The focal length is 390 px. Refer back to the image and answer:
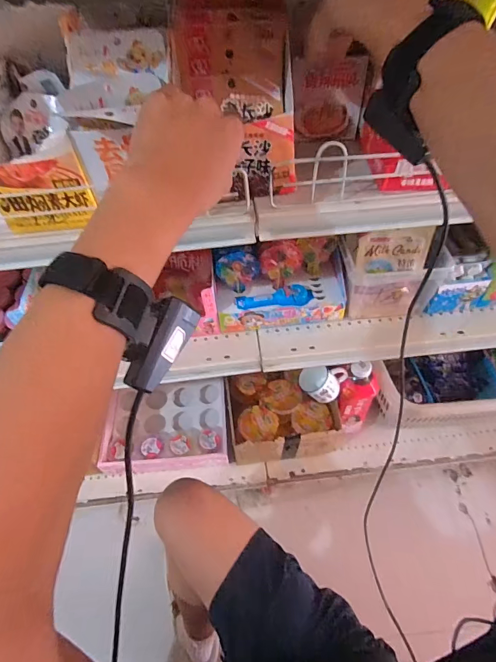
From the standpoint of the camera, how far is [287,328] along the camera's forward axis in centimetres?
66.2

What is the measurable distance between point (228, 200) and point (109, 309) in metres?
0.23

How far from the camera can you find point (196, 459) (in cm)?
94.0

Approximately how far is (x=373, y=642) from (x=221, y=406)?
0.55 metres

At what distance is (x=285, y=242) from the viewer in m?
0.59

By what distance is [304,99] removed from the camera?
1.521 ft

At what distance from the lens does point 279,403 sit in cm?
92.4

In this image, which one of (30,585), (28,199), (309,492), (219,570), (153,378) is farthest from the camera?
(309,492)

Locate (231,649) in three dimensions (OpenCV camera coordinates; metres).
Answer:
(-0.025, 0.477, 0.579)

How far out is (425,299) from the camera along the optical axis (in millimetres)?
645

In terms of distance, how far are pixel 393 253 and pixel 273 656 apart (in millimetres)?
614

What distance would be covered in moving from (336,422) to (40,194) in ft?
2.41

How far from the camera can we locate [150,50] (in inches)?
14.59

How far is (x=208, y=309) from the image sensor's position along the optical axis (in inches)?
23.86

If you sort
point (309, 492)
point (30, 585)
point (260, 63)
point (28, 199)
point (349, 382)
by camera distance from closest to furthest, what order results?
point (30, 585) < point (28, 199) < point (260, 63) < point (349, 382) < point (309, 492)

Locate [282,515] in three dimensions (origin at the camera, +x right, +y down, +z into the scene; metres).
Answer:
(0.093, 0.498, 1.042)

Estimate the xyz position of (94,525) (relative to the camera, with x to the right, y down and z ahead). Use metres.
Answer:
(-0.405, 0.512, 1.017)

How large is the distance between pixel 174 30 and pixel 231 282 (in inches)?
12.76

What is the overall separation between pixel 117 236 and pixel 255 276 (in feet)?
1.29

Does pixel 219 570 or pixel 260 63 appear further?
pixel 219 570

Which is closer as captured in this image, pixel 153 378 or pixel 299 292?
pixel 153 378

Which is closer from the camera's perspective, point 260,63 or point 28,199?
point 28,199

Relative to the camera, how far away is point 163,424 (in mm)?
1023
